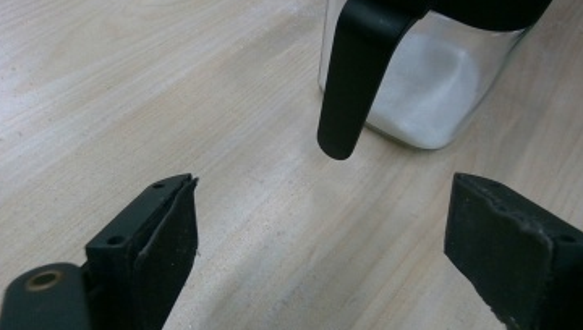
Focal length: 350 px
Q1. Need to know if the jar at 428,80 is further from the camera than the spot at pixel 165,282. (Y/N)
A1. Y

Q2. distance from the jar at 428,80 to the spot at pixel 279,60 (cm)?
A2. approximately 9.0 cm

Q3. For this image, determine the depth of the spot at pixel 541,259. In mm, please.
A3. approximately 64 mm

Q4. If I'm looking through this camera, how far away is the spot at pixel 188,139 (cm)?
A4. approximately 16.2 cm

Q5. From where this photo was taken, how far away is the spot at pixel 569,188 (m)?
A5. approximately 0.155 m

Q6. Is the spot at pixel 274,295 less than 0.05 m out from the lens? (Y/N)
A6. N

